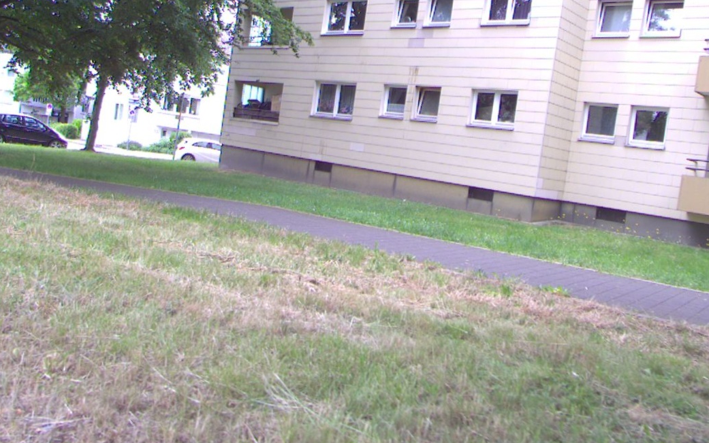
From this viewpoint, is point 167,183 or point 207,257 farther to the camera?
point 167,183

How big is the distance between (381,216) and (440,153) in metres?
5.94

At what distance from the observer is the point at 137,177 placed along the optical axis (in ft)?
55.1

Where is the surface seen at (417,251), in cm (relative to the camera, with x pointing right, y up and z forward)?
(90, -41, 963)

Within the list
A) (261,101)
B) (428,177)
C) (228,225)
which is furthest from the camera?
(261,101)

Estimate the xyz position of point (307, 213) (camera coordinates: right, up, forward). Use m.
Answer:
(-0.91, 0.16, 13.22)

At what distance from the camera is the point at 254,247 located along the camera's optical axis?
791cm

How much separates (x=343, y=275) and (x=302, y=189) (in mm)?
12827

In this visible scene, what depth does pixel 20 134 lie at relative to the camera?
106ft

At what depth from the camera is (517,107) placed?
1706cm

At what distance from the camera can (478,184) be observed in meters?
17.9

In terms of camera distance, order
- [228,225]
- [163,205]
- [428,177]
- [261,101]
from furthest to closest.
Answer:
[261,101] > [428,177] > [163,205] > [228,225]

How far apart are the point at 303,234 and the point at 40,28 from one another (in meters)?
18.0

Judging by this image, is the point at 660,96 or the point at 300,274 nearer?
the point at 300,274

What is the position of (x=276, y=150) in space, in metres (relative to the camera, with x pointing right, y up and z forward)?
(-2.74, 2.42, 23.61)

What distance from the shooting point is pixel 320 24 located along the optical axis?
22.3 m

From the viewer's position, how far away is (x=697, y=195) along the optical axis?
48.7ft

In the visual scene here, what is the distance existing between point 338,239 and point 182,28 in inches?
367

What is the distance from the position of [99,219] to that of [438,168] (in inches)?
474

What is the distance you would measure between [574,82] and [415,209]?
5392 mm

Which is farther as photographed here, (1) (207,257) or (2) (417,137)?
(2) (417,137)

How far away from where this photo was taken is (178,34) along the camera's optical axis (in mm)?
18591

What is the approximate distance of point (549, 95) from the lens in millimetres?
16532
